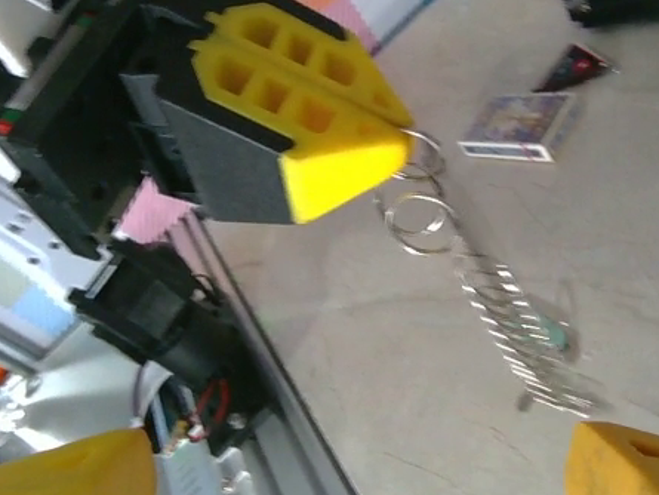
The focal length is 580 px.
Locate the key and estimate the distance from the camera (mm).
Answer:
[556,335], 356 mm

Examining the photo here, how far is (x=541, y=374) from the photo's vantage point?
34.9 centimetres

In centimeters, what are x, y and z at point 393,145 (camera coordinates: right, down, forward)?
(1.8, -2.8, 15.9)

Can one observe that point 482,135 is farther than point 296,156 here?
Yes

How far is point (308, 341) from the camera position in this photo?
0.495m

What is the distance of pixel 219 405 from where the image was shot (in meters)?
0.485

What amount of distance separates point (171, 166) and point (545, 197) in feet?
1.071

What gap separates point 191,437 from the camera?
1.637 feet

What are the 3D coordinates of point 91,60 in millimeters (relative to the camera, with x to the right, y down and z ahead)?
(-59, -47, 145)

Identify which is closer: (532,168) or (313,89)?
(313,89)

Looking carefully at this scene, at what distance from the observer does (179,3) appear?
0.155 m

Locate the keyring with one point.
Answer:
(496, 297)

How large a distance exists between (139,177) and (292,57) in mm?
63

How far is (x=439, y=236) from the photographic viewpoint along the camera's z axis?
1.566 feet

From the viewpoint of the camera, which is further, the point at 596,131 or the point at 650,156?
the point at 596,131

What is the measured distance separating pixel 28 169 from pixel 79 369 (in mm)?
638

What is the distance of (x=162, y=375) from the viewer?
0.593m

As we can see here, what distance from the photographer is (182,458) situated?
1.637 feet

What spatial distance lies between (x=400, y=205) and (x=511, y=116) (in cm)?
12.4
